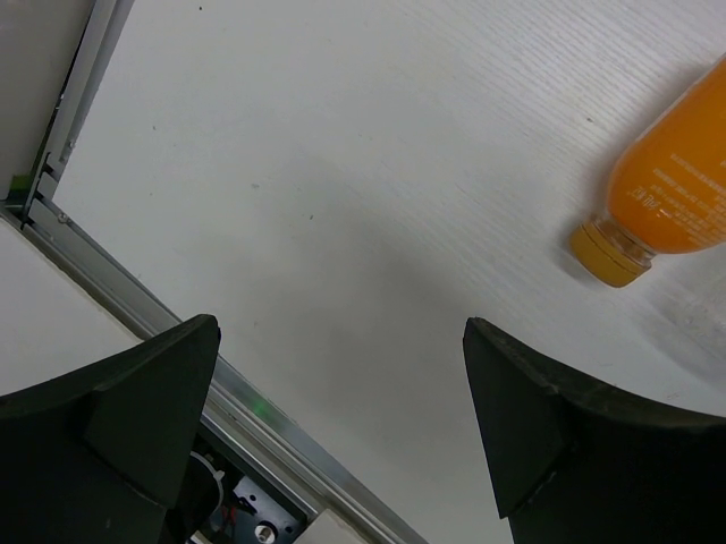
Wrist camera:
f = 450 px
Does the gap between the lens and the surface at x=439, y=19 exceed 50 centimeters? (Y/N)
N
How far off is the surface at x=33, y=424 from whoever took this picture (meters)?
0.065
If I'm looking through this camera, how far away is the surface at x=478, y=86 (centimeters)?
26.3
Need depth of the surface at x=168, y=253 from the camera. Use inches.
14.2
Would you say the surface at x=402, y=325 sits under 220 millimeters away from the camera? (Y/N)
N
